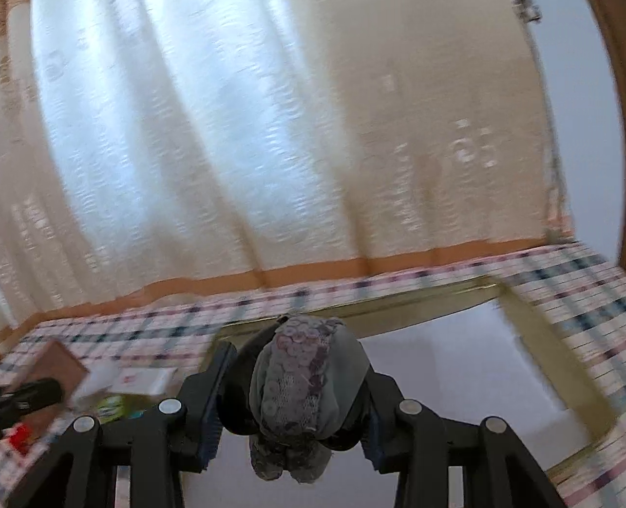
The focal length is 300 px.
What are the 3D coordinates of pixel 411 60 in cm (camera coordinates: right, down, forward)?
(12.0, -22.8, 28.5)

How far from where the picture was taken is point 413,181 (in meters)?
0.358

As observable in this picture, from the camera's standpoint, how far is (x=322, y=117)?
0.338m

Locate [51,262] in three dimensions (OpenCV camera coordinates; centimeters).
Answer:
(-53.3, 0.7, 44.1)

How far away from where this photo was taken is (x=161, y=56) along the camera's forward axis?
29.3 centimetres

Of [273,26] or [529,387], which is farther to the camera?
[273,26]

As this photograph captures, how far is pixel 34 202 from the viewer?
0.385m

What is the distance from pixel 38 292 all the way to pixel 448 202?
838mm

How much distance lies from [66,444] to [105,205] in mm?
464

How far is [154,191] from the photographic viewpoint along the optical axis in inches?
15.54

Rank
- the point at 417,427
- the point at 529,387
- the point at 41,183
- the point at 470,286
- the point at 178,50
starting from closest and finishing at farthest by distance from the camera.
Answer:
the point at 417,427 < the point at 529,387 < the point at 470,286 < the point at 178,50 < the point at 41,183

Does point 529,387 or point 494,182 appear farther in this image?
point 494,182

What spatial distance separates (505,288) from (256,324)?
0.818ft

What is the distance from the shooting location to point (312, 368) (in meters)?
0.082

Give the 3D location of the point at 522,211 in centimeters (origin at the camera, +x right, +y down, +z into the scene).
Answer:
(30.8, -6.6, 35.7)

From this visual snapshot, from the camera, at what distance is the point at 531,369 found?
19.2 cm

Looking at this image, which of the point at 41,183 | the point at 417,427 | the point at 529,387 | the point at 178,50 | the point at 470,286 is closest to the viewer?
the point at 417,427

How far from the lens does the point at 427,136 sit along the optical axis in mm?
327

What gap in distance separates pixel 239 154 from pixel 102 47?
33.6 cm

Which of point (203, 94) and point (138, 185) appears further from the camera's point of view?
point (138, 185)

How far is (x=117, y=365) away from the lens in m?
0.314

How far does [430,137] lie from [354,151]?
0.320 feet

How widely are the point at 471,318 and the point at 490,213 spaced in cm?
17.8
